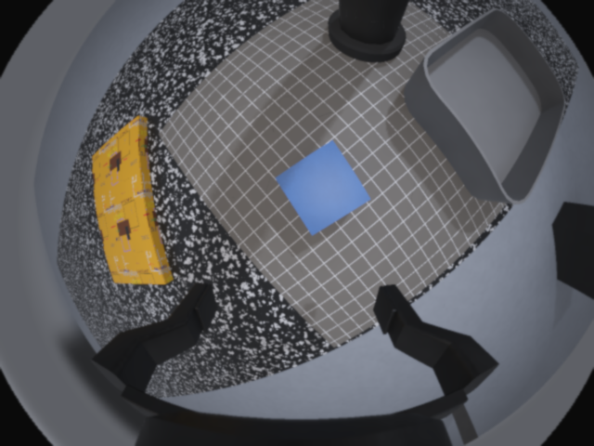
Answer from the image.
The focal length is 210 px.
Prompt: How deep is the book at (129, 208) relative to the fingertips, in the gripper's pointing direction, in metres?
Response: 0.142 m from the fingertips.

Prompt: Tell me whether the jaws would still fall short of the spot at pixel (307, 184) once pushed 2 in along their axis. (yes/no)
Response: yes

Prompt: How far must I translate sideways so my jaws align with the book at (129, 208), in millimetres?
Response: For the book at (129, 208): 241 mm left.

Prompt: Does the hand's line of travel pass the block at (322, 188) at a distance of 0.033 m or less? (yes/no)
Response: no

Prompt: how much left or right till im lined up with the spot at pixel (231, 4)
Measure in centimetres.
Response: Estimate: 9.9 cm left.

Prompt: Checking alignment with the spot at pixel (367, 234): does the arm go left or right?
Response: Right.

